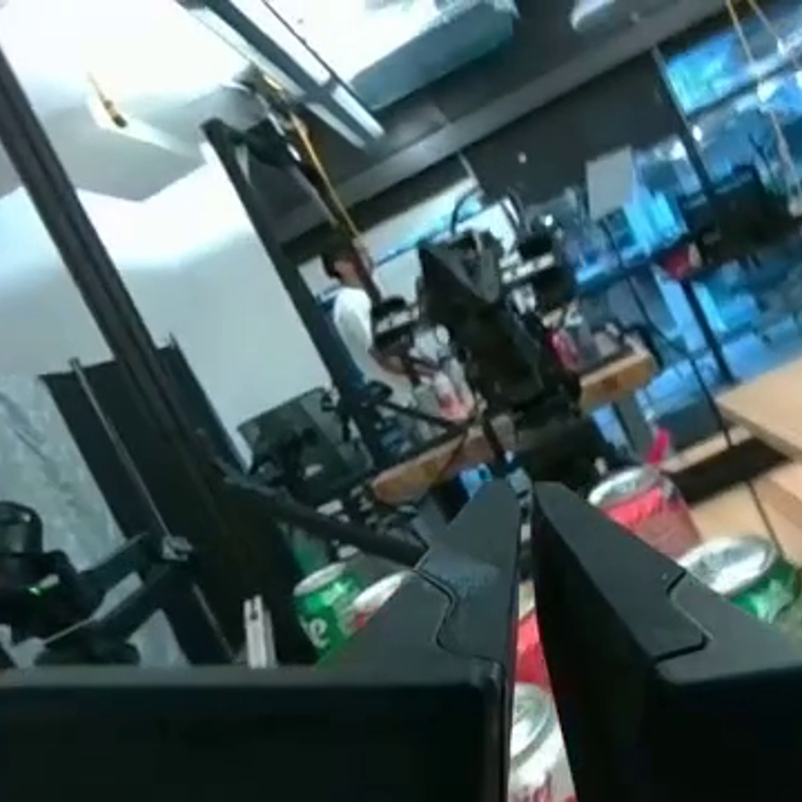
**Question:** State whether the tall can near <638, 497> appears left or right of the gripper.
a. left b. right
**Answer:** b

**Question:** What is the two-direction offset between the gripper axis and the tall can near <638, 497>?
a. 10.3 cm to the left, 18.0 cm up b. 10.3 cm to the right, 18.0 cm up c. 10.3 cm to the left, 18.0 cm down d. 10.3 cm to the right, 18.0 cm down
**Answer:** d

